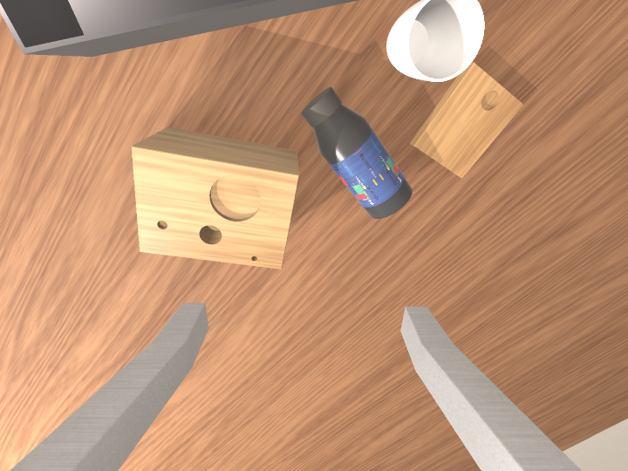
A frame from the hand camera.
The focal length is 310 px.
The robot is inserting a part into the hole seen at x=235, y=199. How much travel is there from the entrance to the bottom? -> 0.4 cm
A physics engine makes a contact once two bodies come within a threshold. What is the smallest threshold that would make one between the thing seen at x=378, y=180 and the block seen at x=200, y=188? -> 1.8 cm
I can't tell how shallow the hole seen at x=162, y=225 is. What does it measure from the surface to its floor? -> 0.4 cm
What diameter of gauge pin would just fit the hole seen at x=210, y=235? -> 1.7 cm
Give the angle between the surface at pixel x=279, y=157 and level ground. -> 90 deg
